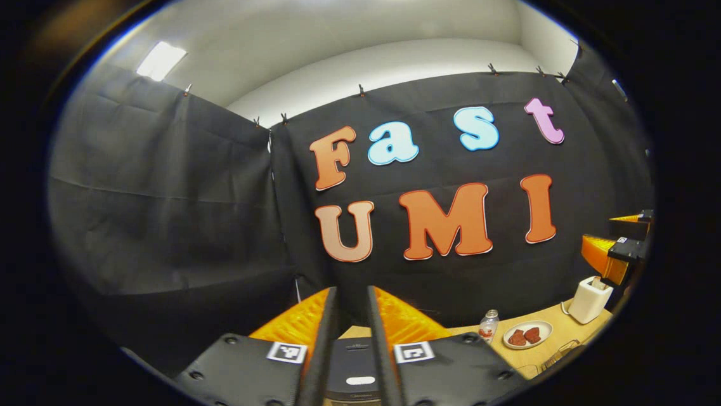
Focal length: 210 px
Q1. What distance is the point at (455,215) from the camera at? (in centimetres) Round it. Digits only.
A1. 76

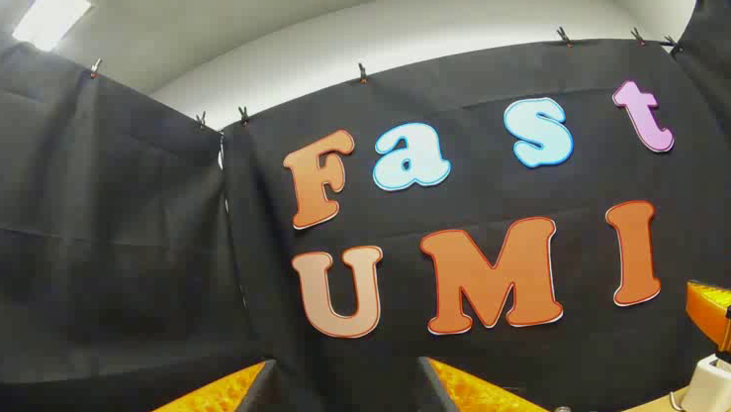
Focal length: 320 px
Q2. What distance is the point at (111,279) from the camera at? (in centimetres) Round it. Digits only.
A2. 61

